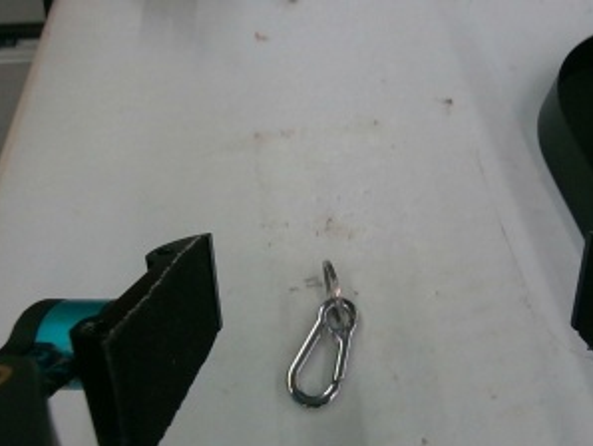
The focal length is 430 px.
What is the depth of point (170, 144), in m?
0.247
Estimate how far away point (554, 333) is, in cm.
19.5
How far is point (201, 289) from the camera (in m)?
0.089
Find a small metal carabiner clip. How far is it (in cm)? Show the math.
Location: (337, 319)
Edges: (305, 407), (341, 295)
Size in the image = √((341 - 305)² + (407 - 295)²) = 118 px
Physical size ≈ 5.0 cm
Depth = focal length × physical size / size in the image = 430 × 5.0 / 118 = 18.2 cm
